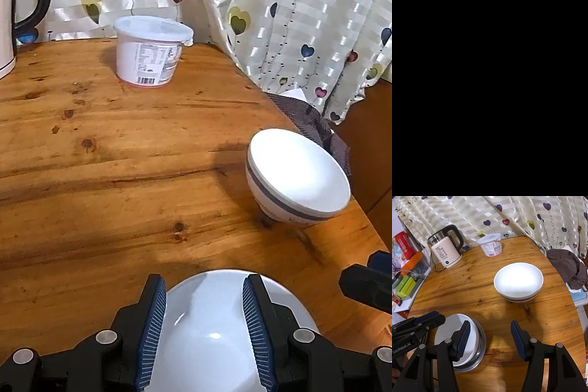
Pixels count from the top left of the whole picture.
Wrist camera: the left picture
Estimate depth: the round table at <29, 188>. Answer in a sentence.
Seen from the camera, the round table at <29, 188> lies at a depth of 9.2 inches.

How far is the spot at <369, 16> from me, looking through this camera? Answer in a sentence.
The spot at <369, 16> has a depth from the camera of 23.8 inches.

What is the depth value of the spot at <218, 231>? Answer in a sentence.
In this image, the depth of the spot at <218, 231> is roughly 10.2 inches.

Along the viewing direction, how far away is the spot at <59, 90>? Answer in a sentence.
The spot at <59, 90> sits 13.6 inches from the camera.

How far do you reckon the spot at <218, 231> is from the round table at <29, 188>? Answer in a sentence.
The segment joining the spot at <218, 231> and the round table at <29, 188> has a length of 7.3 inches.

